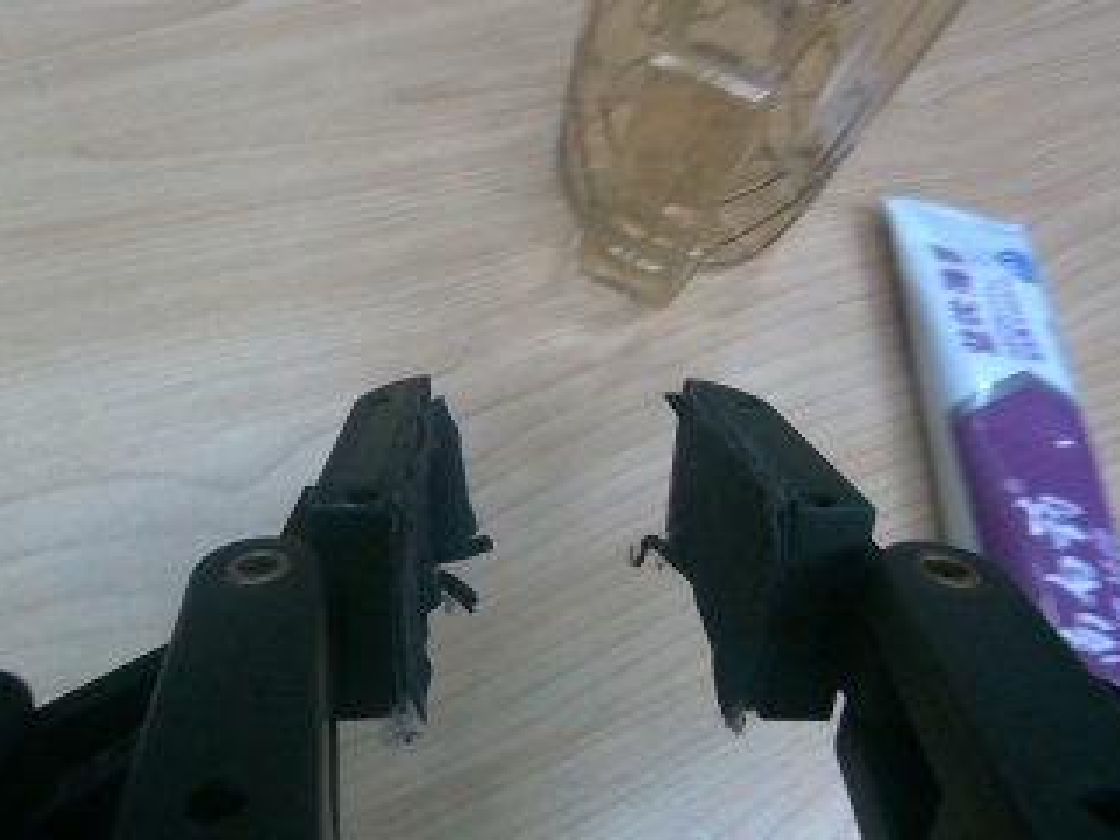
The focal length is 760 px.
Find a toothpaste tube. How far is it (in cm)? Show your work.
Pixel: (1023, 505)
Edge pixels: (936, 471), (1084, 428)
Size in pixels = sqrt((1084 - 936)^2 + (471 - 428)^2) = 154 px
Actual size: about 3.4 cm
Depth = focal length * actual size / size in pixels = 760 * 3.4 / 154 = 16.8 cm
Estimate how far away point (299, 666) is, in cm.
5.9
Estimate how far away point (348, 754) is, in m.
0.148
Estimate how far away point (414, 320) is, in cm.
19.3
